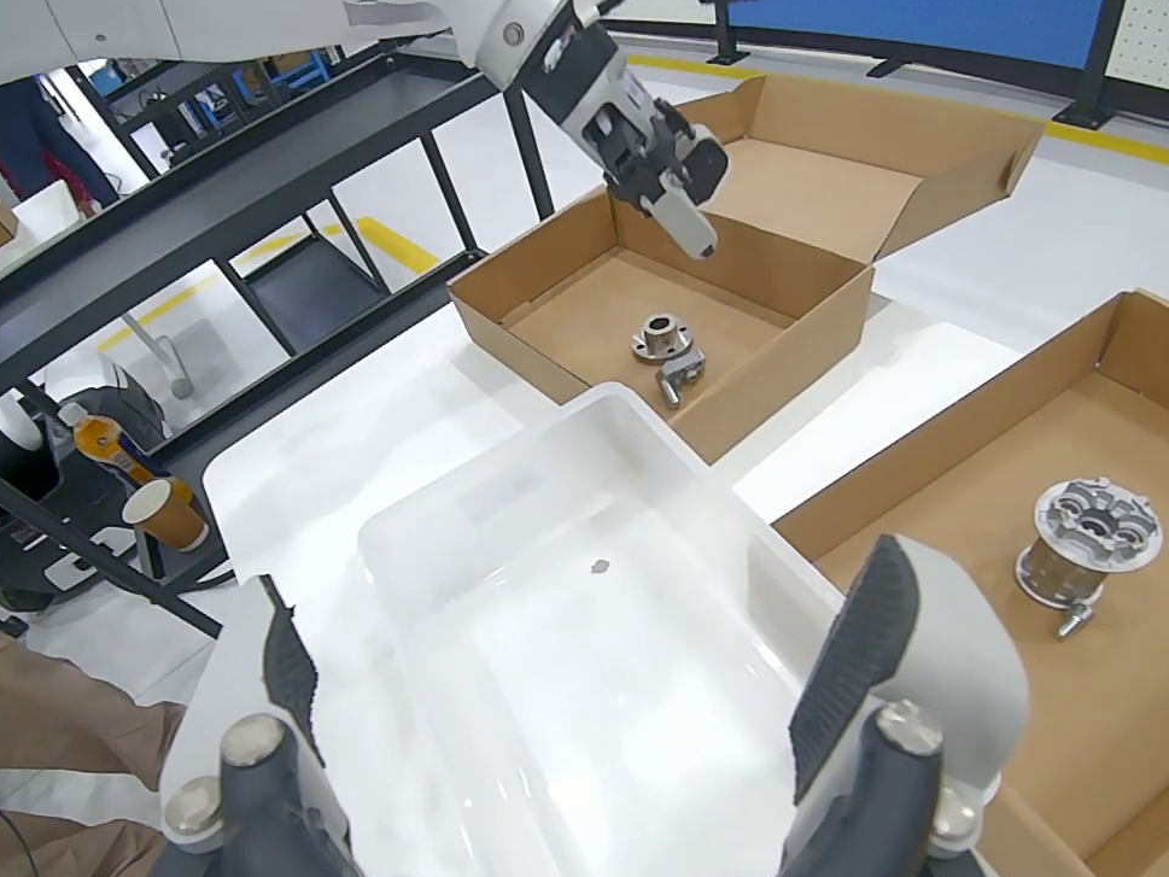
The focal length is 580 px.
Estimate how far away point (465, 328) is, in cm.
60.6
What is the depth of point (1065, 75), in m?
1.400
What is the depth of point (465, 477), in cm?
37.5
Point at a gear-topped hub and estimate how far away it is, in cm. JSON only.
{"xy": [1093, 541], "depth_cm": 28.4}
